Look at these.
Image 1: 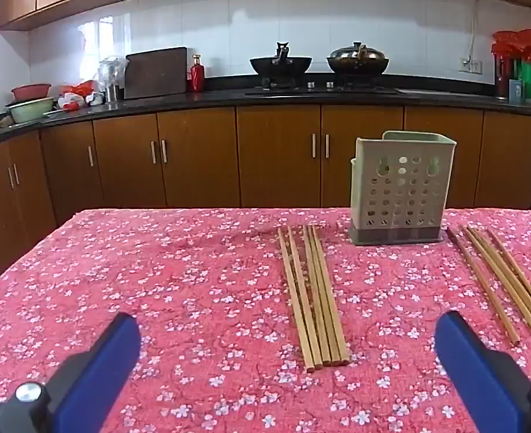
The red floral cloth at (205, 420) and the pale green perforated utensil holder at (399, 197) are 1.2 feet apart.
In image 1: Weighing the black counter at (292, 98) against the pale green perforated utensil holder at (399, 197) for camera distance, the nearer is the pale green perforated utensil holder.
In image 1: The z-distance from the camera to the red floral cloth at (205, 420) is 0.7 feet.
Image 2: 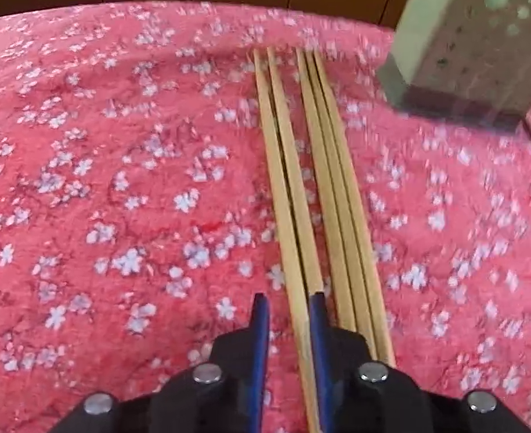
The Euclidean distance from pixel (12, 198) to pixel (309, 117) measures 0.6 feet.
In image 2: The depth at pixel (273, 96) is 0.7 feet.
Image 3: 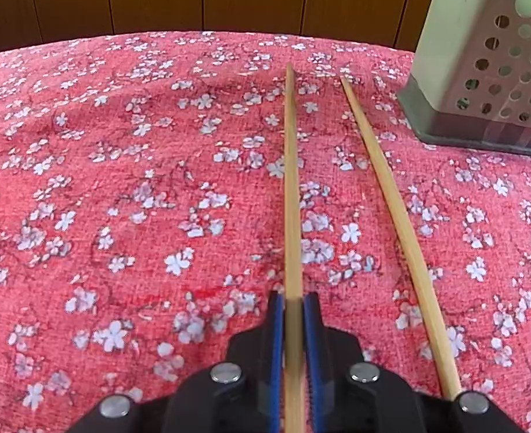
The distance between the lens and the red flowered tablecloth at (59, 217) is 0.5 feet.
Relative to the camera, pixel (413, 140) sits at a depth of 0.7 feet.
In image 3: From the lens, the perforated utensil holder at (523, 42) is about 0.5 feet away.
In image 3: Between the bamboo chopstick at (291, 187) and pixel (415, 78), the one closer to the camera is the bamboo chopstick at (291, 187).
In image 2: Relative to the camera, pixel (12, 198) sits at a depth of 0.5 feet.
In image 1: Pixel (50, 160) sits 5.7 feet from the camera.
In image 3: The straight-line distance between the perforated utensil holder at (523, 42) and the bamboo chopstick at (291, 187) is 0.5 feet.
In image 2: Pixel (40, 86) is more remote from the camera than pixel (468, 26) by 0.1 feet.
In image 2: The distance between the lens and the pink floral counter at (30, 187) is 0.5 feet.
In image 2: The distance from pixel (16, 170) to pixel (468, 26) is 0.9 feet.
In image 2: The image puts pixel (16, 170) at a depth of 0.5 feet.
